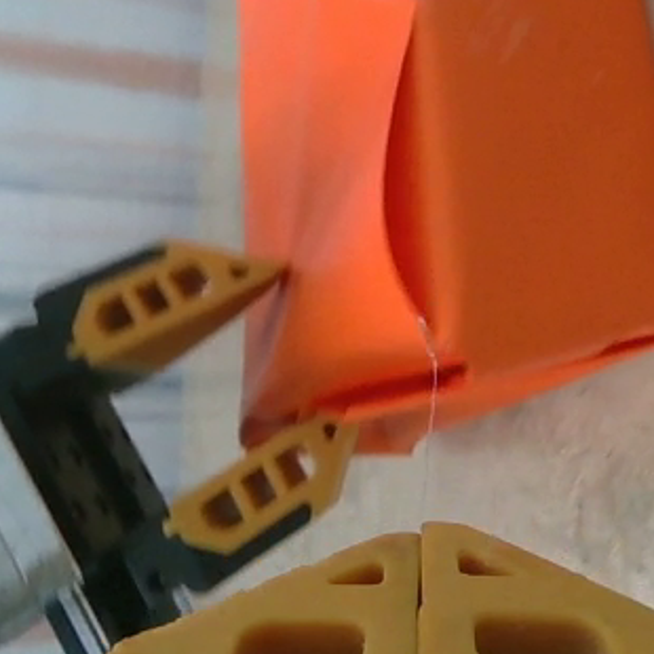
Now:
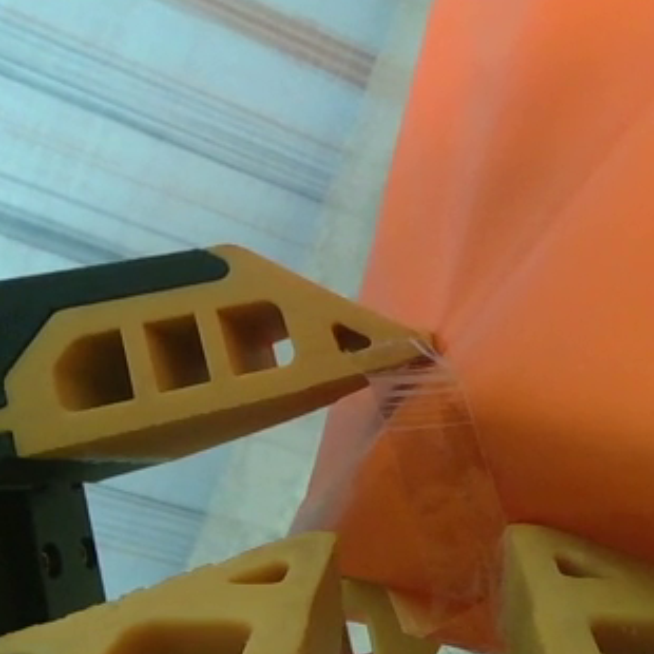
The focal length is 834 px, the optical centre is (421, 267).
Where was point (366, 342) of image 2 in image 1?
[249, 273]
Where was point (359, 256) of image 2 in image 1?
[237, 237]
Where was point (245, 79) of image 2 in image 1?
[92, 116]
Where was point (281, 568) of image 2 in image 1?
on the gripper
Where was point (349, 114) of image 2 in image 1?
[192, 121]
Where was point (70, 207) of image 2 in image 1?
out of view
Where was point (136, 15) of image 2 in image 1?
out of view
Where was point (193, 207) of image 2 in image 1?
[81, 239]
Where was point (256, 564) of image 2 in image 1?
on the gripper
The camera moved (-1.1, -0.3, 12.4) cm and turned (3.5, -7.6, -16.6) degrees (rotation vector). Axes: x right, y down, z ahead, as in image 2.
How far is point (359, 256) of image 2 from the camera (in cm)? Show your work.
Match in image 1: (237, 237)
Lens distortion: small
Corrected for the turn = (237, 237) rotated by (-3.5, 7.6, 16.6) degrees = (358, 253)
Shift in y = 253 - 256 = -3 px, too small to triangulate
Depth by eye ≈ 50.8 cm
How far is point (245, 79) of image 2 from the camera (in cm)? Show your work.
Match in image 1: (92, 116)
Lens distortion: small
Corrected for the turn = (92, 116) rotated by (-3.5, 7.6, 16.6) degrees = (262, 105)
Shift in y = 105 - 79 = 26 px
Pixels from centre = 105 - 267 = -162 px
Depth = (focal length × move down - pixels from centre × move ahead) / shift = (834 × (-0.3) - (-162) × 12.4) / 26 = (-250.2 - (-2008.8)) / 26 = 1758.6 / 26 = 67.6 cm
